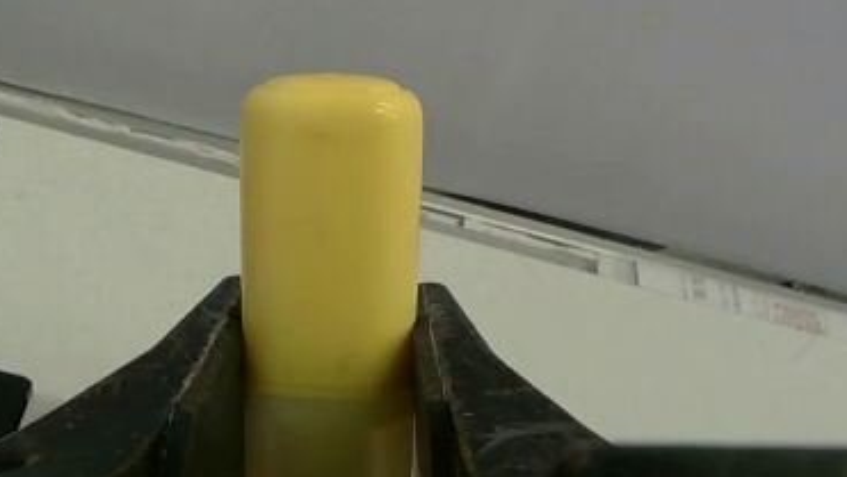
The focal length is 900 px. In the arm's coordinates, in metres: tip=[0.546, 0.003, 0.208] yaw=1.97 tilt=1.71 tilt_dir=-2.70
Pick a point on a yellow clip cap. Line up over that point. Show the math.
Yellow clip cap: at (332, 142)
Where the gripper would land: (336, 303)
Offset right in the picture ≈ -0.011 m
Offset up in the picture ≈ -0.010 m (measured in the arm's xy plane; from this camera angle, the point appears above the landing spot)
Picture right, in the arm's axes = (cos(yaw), sin(yaw)) = (cos(1.97), sin(1.97)) = (-0.389, 0.921)
Picture up, in the arm's axes = (-sin(yaw), cos(yaw)) = (-0.921, -0.389)
Move = offset right · picture right + offset up · picture up = -0.011 · (-0.389, 0.921) + (-0.010) · (-0.921, -0.389) = (0.013, -0.006) m
Goal = tip + move = (0.546, 0.003) + (0.013, -0.006) = (0.559, -0.003) m
Length of the move = √(0.013² + (-0.006)²) = 0.014 m
Lined up already (within 0.02 m)? 0.014 < 0.02, so yes
